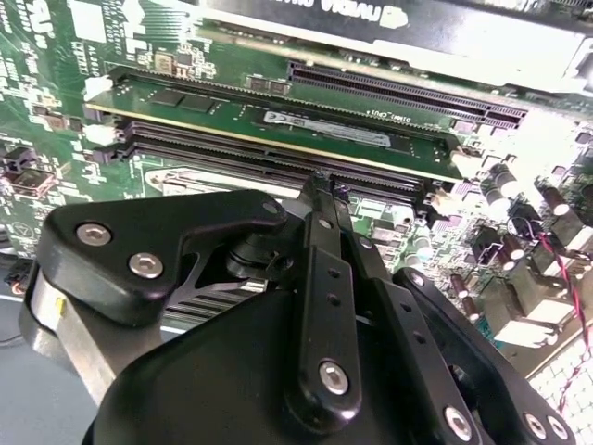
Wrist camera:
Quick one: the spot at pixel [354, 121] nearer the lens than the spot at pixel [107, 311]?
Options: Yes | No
No
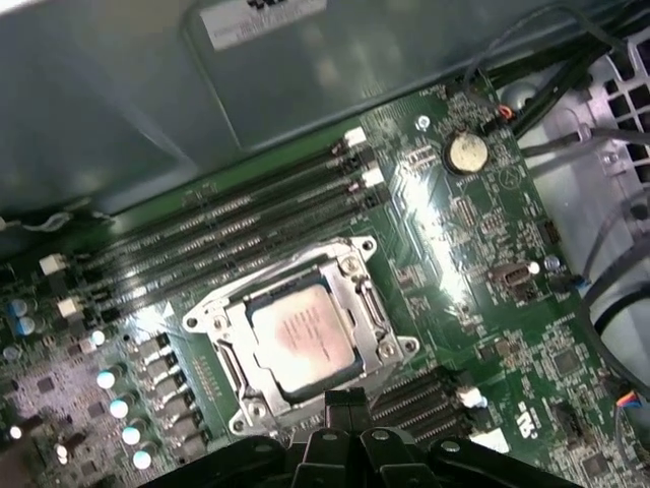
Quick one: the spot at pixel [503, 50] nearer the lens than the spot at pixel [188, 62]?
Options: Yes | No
No
